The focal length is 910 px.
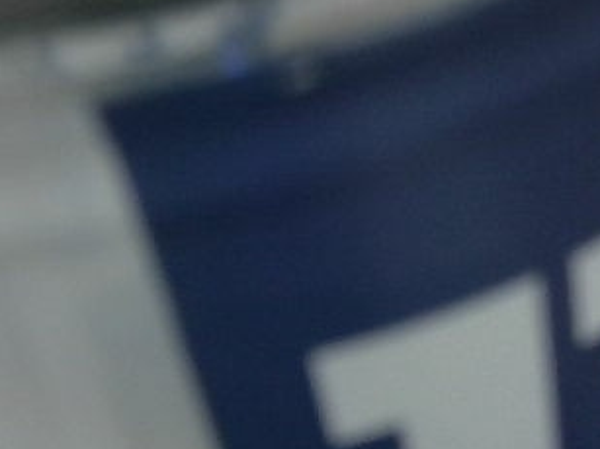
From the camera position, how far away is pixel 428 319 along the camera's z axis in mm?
185

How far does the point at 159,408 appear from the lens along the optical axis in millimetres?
167

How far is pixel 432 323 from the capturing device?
185mm

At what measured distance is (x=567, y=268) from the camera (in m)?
0.204

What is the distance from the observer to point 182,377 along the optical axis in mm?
167

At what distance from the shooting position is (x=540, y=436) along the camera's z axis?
0.643 feet

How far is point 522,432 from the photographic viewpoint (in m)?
0.193
